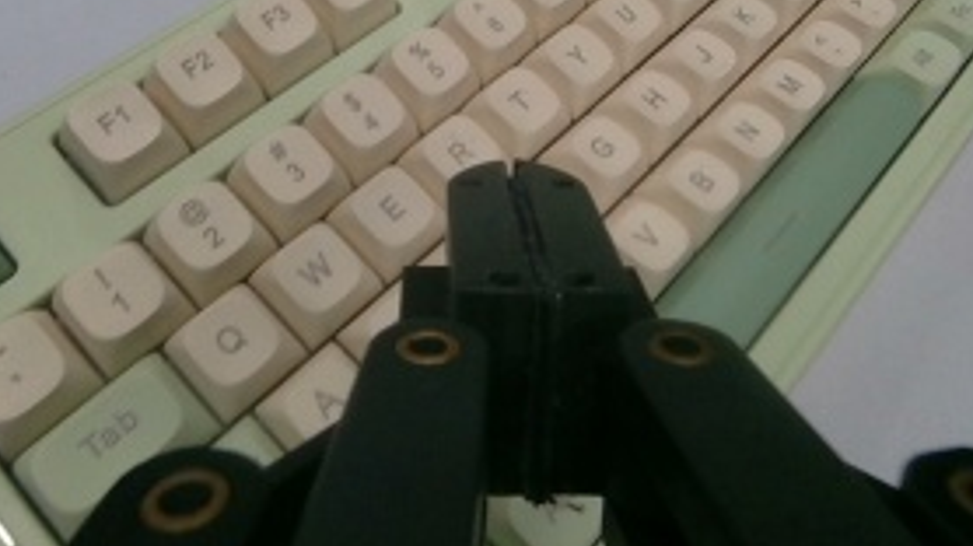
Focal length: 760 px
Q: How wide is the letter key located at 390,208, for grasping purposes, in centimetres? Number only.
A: 1.8
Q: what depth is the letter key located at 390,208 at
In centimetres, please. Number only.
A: 14.5
